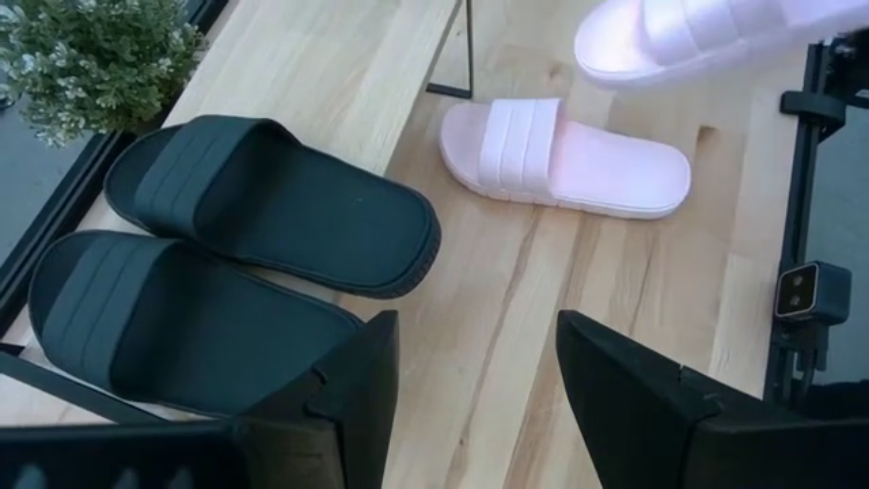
Input: Current distance from fingertips to the resting pink slide at (564,154)?
Output: 35.9 cm
